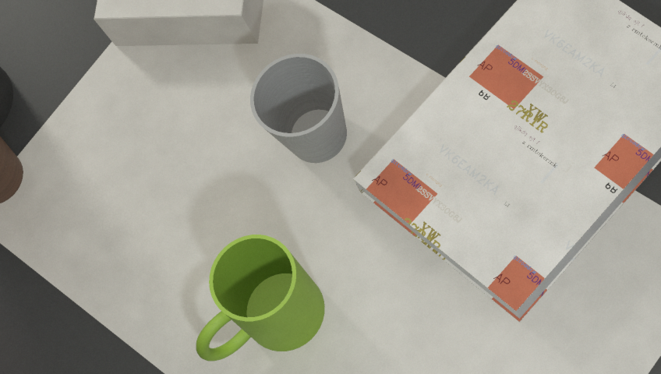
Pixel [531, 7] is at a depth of 1007 millimetres.
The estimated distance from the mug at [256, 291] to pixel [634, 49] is 355 millimetres.
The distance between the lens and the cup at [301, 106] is 1039 millimetres.
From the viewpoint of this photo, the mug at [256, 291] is 1001 millimetres away.
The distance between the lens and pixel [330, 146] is 1007 millimetres.
